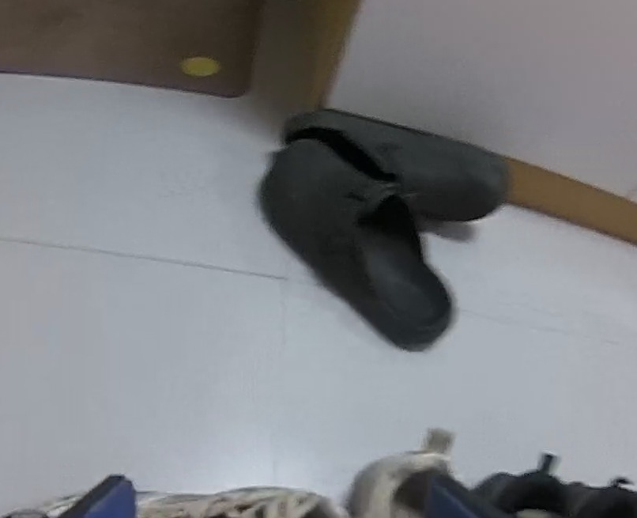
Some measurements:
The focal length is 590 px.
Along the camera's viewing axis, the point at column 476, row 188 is 69.9 cm out.
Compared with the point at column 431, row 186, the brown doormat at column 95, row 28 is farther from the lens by 18.8 cm.
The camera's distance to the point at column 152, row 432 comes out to 50.4 cm.
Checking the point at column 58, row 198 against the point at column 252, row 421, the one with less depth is the point at column 252, row 421.
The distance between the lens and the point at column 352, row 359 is 61.4 cm.
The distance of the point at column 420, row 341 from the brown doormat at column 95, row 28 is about 72.6 cm.
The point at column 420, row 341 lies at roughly 63.3 cm from the camera.
